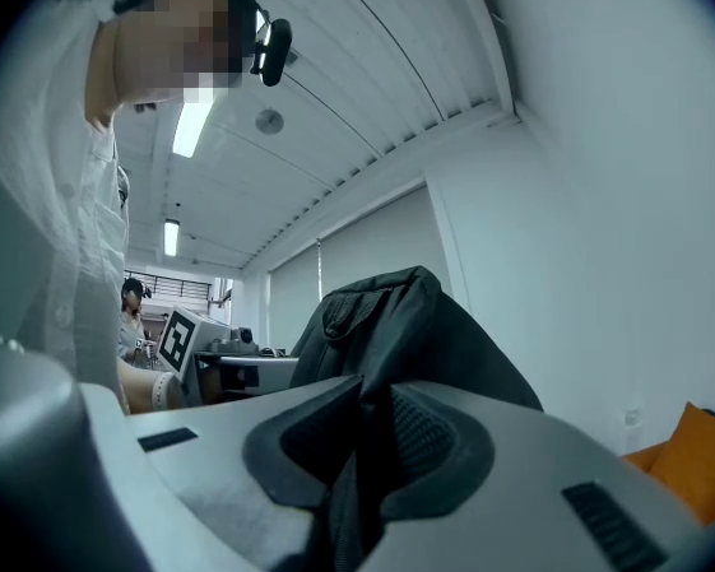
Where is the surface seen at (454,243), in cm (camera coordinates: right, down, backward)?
(71.4, -30.9, -128.7)

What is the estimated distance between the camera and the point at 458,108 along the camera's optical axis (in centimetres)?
116.1

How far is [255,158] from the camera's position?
162.1cm

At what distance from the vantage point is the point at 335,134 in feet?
4.85

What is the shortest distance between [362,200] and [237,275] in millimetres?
3624

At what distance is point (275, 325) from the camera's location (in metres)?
3.35

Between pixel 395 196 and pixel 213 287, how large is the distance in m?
8.54

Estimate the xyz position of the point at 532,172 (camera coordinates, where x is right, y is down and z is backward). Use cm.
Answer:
(122.3, -80.0, -90.2)

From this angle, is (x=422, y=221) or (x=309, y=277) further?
(x=309, y=277)

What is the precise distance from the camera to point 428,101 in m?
1.13

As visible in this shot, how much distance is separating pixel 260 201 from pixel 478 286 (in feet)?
8.66

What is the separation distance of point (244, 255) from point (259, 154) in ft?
8.38

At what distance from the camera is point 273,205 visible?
240.8 cm

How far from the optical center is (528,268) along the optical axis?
3.062ft

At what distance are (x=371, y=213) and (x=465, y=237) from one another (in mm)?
1230

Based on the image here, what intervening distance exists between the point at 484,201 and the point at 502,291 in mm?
668

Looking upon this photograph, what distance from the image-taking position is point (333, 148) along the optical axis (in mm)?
1631

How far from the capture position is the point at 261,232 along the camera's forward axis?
2.99 metres

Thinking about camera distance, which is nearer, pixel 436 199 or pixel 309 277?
pixel 436 199

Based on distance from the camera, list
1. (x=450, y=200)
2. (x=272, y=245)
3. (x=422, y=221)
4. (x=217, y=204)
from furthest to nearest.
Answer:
1. (x=272, y=245)
2. (x=217, y=204)
3. (x=422, y=221)
4. (x=450, y=200)

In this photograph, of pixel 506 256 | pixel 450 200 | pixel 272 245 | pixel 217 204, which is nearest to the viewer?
pixel 506 256

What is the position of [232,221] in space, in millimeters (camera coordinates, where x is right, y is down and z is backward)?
(-1905, -949, -2577)

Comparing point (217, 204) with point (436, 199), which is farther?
point (217, 204)
